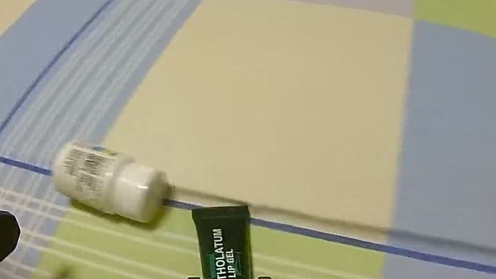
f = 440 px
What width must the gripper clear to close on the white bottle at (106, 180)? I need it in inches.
That'd be about 1.0 in.

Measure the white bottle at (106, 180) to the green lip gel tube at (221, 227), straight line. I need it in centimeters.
approx 6.1 cm

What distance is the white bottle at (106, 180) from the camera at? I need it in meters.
The camera is 0.181 m from the white bottle at (106, 180).

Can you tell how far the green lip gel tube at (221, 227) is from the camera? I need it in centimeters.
14.8 cm from the camera.

